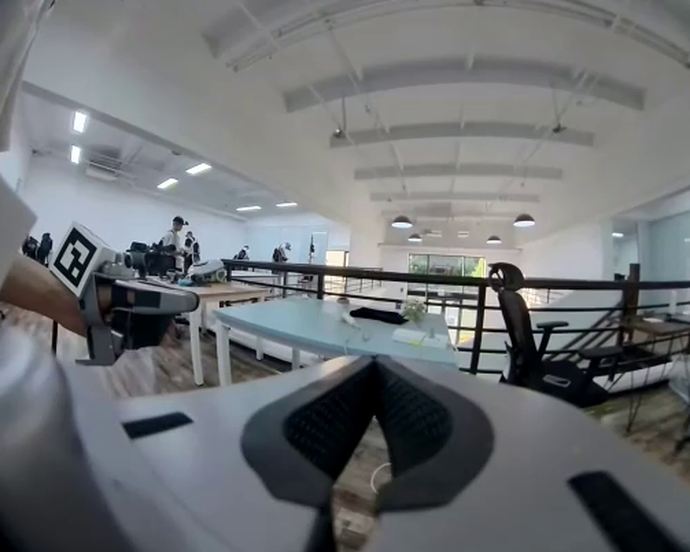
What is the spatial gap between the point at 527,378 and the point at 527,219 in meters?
4.560

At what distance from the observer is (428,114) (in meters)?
2.848

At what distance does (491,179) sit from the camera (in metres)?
4.251

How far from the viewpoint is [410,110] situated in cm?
283.0

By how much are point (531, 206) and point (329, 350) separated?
24.717 ft

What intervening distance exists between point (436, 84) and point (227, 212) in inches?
246.78

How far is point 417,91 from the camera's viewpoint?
2.320 m

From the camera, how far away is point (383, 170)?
510.6cm

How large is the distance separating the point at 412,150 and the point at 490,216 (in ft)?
12.235

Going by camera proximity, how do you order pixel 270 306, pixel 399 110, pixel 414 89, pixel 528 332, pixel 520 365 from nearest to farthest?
1. pixel 528 332
2. pixel 520 365
3. pixel 270 306
4. pixel 414 89
5. pixel 399 110

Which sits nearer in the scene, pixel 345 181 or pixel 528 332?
pixel 528 332

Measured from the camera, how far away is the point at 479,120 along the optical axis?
8.637 feet

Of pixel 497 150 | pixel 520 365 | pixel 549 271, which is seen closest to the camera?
pixel 520 365

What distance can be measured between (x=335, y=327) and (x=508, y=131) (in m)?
4.462

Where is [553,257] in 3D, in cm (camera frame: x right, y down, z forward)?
(538.7, -33.1, 378.3)

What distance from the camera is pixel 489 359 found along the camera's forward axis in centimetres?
148.8

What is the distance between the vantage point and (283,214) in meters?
6.057

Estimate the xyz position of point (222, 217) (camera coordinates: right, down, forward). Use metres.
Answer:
(-3.801, -1.689, 5.912)

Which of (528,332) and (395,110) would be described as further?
(395,110)

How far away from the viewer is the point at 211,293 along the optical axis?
1.653 m

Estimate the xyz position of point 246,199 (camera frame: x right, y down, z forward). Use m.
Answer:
(-3.140, -2.285, 6.032)

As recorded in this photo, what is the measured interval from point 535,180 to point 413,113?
12.650ft

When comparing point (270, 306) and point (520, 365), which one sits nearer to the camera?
point (520, 365)
